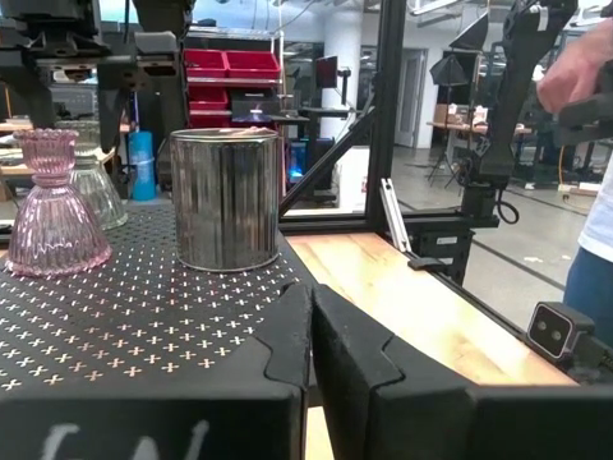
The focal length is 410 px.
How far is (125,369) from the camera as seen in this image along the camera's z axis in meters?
0.17

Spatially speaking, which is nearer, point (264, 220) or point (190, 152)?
point (190, 152)

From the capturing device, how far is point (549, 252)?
10.343 feet

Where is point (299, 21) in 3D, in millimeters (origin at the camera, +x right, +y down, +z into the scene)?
(-85, -2266, 4495)

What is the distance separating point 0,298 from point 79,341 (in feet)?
0.26

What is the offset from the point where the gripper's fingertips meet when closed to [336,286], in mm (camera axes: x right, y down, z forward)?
(39, 60, 478)

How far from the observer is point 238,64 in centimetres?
430.4

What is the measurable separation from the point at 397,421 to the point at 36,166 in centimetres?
28.3

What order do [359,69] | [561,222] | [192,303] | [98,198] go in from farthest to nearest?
[359,69] → [561,222] → [98,198] → [192,303]

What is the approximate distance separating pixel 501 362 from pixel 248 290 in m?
0.31

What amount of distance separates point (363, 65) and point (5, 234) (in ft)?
13.74

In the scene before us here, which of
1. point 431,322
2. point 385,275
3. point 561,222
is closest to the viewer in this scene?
point 431,322

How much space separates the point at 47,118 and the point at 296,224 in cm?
53.6

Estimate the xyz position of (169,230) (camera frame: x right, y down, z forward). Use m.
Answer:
(-0.122, 0.001, 0.357)

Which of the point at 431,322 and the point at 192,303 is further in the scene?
the point at 431,322

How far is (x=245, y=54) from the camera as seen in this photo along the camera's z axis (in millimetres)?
4301

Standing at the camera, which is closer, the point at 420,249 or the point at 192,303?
the point at 192,303

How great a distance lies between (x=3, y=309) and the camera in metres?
0.21

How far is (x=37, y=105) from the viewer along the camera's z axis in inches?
12.70

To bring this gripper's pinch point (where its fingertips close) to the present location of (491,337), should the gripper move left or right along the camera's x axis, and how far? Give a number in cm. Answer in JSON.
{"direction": "right", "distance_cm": 20.4}

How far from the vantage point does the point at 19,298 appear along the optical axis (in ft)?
0.74

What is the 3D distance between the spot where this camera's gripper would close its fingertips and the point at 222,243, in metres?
0.17

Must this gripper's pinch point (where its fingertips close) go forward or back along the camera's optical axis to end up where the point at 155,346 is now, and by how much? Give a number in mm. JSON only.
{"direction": "forward", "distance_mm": 80}

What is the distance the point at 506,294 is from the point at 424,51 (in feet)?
12.12

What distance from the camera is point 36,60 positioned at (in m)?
0.32

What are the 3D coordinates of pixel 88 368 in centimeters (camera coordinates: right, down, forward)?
(-9.4, 6.0, 17.1)

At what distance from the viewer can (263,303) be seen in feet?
0.78
